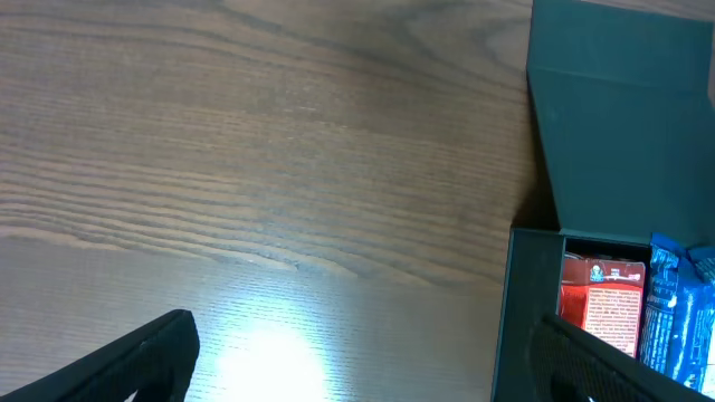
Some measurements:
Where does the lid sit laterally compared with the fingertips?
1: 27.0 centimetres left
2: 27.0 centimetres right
2
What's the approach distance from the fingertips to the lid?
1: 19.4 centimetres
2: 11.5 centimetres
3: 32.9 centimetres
3
